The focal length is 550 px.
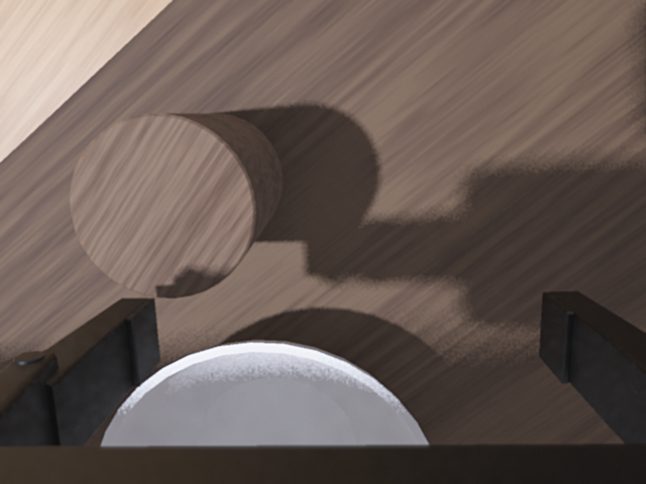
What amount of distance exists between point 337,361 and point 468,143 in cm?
9.0

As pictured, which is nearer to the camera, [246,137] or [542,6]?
[246,137]

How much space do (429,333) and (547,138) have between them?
3.30 inches

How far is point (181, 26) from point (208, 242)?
0.302ft

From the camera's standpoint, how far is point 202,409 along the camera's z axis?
21.9 centimetres

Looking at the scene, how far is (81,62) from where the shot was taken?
195mm

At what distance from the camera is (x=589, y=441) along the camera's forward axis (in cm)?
22.2

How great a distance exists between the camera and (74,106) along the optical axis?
0.652 feet

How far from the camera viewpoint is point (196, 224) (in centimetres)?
14.0

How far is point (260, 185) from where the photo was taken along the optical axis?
5.96 inches

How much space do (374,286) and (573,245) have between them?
7.5 cm

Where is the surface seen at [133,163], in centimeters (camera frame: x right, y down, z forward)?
(-4.7, -2.0, 13.7)

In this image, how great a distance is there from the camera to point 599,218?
0.201m

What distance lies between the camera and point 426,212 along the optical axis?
7.99 inches

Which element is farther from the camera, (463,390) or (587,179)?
(463,390)

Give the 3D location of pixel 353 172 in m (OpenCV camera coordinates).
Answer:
(0.011, -0.025, 0.201)

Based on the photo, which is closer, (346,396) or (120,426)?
(120,426)
